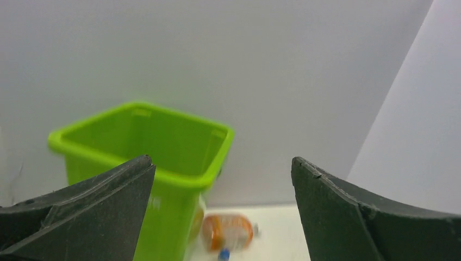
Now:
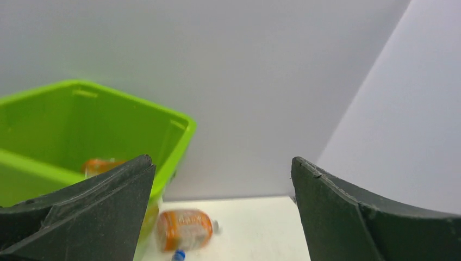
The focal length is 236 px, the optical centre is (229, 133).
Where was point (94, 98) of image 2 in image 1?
[148, 116]
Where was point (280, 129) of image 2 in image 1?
[312, 135]
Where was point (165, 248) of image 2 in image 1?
[211, 249]
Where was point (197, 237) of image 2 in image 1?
[239, 239]
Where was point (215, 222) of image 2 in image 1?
[255, 225]
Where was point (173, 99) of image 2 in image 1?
[212, 113]
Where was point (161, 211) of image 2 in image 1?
[205, 215]
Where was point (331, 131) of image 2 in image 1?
[364, 135]
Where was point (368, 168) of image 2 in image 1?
[407, 169]
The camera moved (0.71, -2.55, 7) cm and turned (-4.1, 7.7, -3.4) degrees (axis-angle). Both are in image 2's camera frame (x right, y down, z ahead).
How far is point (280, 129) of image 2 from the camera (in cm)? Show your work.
Same point in image 1: (312, 135)
Lens distortion: small
Without the rotation = (312, 135) rotated by (4.1, -7.7, 3.4) degrees = (278, 122)
Disparity in y = 122 - 129 = -7 px, too small to triangulate
Depth by eye ~ 83.0 cm
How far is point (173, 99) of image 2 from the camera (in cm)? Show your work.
Same point in image 1: (212, 113)
Lens distortion: small
Without the rotation = (212, 113) rotated by (4.1, -7.7, 3.4) degrees = (181, 93)
Disparity in x = 181 - 173 = 8 px, too small to triangulate
Depth by eye ~ 62.9 cm
